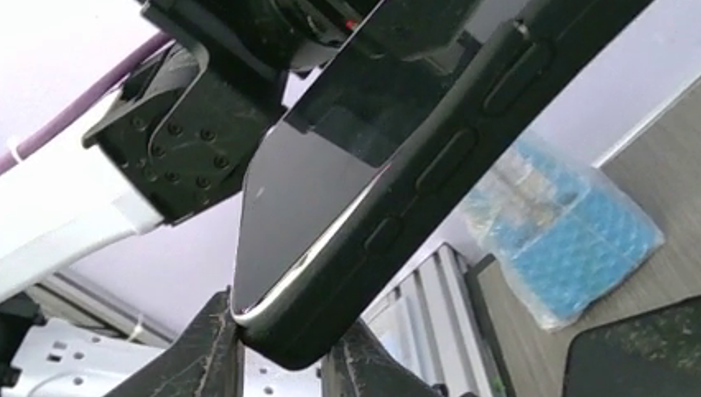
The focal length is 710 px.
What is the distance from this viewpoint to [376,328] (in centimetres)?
77.4

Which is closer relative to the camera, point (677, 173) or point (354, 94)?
point (354, 94)

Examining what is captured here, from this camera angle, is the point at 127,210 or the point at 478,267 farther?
the point at 478,267

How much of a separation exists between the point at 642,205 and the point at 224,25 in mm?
398

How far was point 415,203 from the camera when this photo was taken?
10.0cm

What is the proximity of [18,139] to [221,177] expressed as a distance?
45.9 centimetres

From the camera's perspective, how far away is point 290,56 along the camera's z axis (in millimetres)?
288

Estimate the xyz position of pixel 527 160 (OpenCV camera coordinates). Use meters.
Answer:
(0.123, -0.026, 0.512)

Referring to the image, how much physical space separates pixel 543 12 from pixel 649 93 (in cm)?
60.5

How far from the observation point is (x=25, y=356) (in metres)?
0.416

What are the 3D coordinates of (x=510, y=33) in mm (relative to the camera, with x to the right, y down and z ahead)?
(20, -21, 93)

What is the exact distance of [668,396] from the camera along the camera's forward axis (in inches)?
17.07

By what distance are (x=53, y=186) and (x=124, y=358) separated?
15.4cm

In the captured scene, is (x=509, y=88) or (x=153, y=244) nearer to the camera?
(x=509, y=88)

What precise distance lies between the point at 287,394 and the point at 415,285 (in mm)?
348

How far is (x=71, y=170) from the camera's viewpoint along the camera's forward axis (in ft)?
1.030

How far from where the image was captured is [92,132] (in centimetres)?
30.0

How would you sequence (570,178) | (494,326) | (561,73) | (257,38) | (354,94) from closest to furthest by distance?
1. (561,73)
2. (354,94)
3. (257,38)
4. (570,178)
5. (494,326)

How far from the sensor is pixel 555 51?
0.093m

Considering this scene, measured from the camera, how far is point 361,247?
0.337 feet

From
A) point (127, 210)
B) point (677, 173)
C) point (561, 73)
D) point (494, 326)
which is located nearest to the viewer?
point (561, 73)

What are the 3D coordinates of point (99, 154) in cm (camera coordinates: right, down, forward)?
(-11.0, -1.9, 30.5)

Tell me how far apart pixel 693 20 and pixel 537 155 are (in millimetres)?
244
